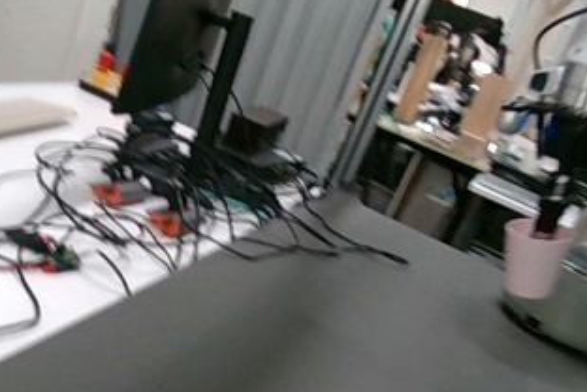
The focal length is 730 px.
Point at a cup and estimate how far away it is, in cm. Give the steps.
Position in the image: (531, 257)
Opposite edges: (505, 259), (563, 259)
Size in pixels = 563 − 505 = 58 px
Physical size ≈ 7.0 cm
Distance = focal length × physical size / size in pixels = 730 × 7.0 / 58 = 88.1 cm
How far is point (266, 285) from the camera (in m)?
1.08
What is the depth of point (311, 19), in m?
2.68
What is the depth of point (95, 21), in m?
2.49
